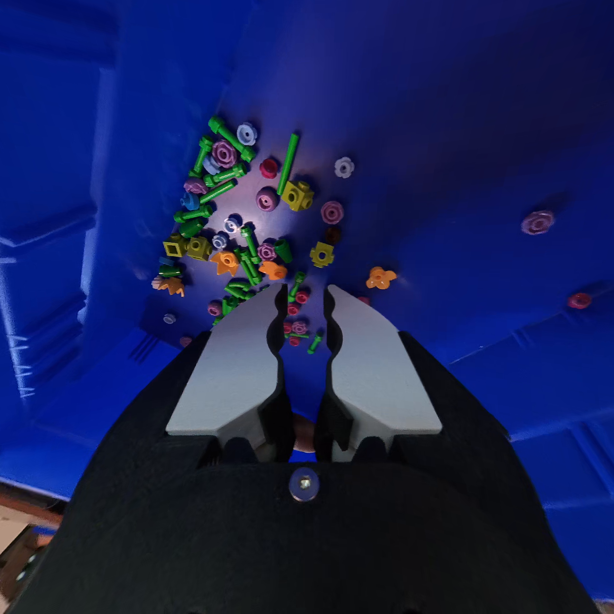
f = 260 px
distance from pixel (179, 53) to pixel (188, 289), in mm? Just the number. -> 117
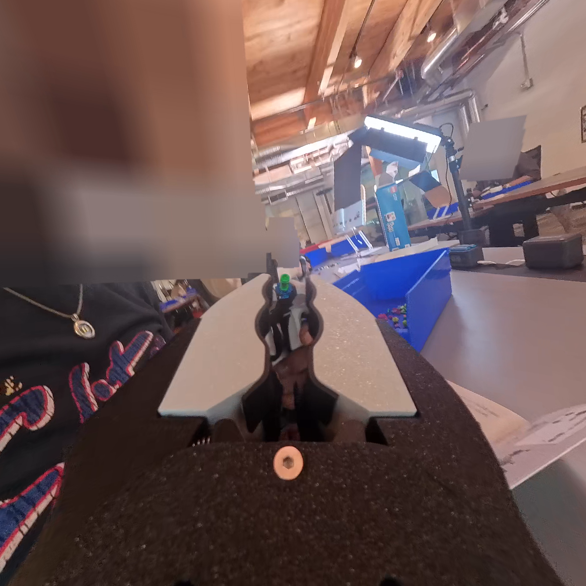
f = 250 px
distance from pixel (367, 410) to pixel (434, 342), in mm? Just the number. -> 380
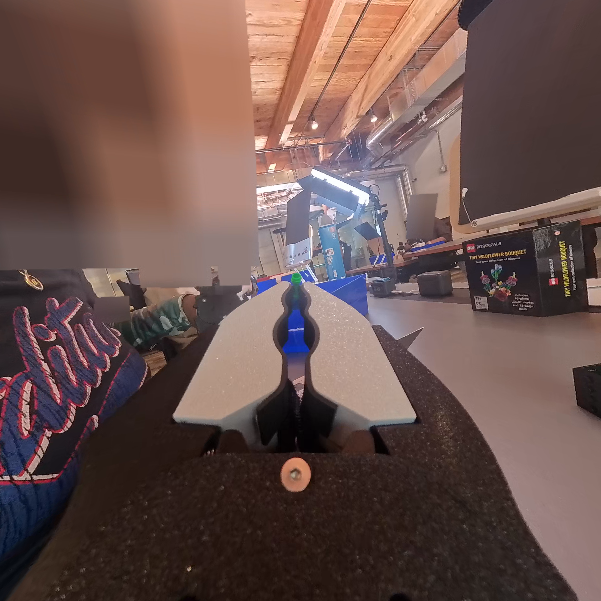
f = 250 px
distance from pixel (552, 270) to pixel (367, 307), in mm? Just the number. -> 358
